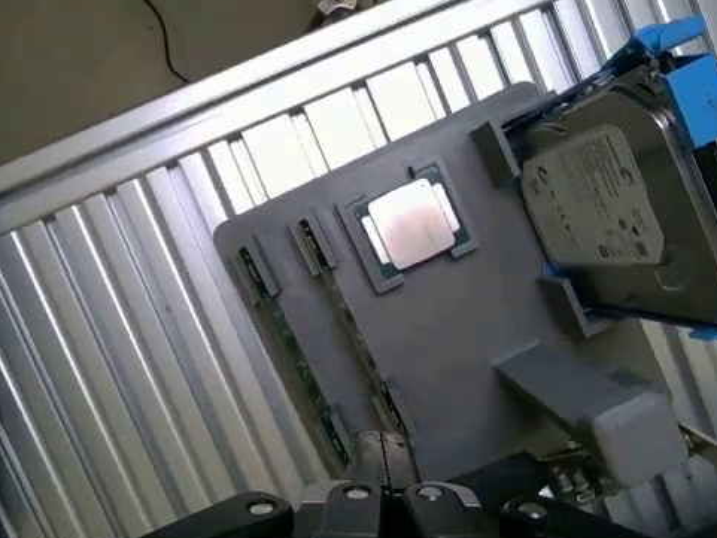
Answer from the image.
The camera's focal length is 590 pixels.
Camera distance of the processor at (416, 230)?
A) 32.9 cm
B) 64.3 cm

A

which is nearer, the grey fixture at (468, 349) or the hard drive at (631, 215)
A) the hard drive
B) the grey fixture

A

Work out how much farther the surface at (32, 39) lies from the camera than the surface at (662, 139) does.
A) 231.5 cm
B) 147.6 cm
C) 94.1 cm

C

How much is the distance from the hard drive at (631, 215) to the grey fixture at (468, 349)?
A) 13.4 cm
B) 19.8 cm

A

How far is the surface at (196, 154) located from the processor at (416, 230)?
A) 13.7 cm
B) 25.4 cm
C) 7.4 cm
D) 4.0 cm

A

